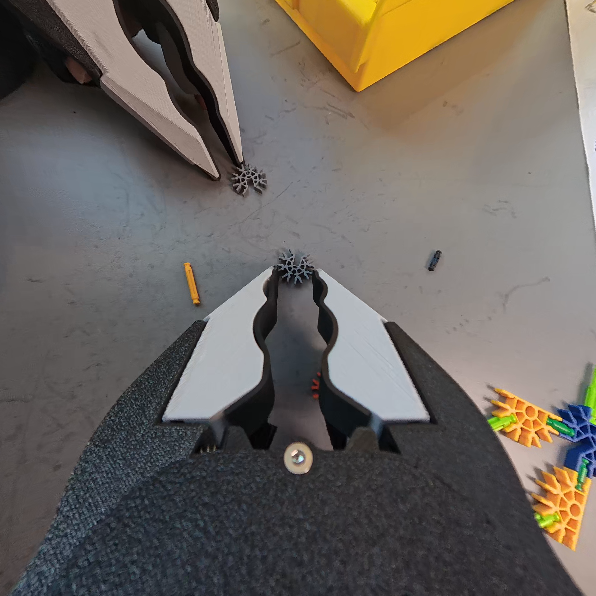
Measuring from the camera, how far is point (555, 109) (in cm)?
19.8

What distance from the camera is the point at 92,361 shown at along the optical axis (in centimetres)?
13.8

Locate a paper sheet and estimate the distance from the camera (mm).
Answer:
(584, 97), 201 mm

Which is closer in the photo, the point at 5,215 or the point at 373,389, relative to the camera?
the point at 373,389

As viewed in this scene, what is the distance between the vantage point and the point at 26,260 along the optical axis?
0.146m

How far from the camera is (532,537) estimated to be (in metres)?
0.045

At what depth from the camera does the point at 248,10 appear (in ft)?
0.635

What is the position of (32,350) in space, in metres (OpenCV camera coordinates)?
(-0.145, 0.029, 0.137)

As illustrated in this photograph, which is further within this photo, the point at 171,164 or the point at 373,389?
the point at 171,164

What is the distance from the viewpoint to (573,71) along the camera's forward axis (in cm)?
20.6

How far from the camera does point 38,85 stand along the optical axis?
0.167m

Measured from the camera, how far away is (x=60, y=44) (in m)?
0.103

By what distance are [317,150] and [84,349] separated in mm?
190

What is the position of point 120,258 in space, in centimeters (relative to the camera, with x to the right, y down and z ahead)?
(-10.7, -2.4, 15.0)

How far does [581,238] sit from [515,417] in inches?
5.44

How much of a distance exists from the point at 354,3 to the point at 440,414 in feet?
0.658

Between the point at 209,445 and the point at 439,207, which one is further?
the point at 439,207

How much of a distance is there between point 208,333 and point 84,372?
0.101 meters
